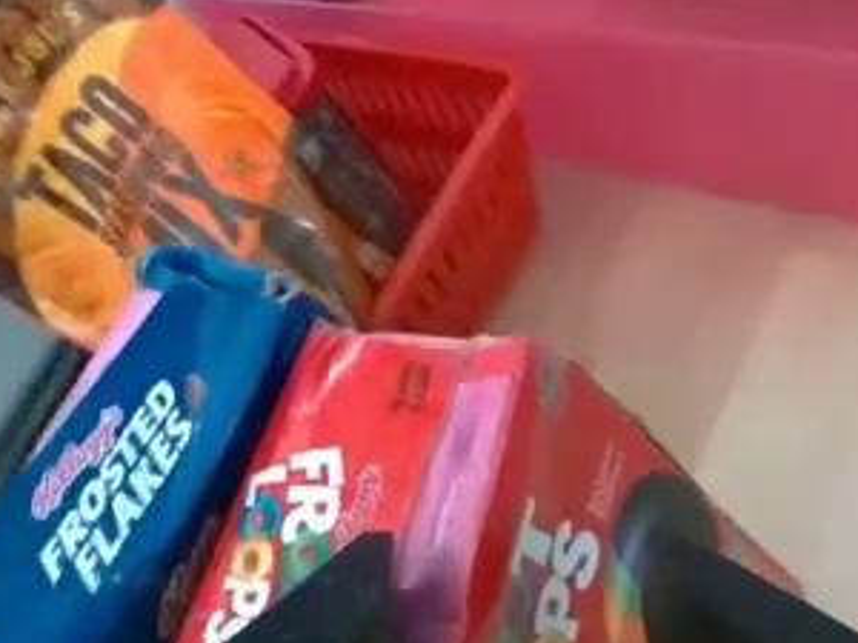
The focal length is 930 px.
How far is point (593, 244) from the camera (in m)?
0.263
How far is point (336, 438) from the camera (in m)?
0.119
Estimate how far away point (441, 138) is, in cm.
26.5
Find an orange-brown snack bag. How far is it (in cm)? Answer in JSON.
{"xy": [55, 132], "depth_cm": 20.7}
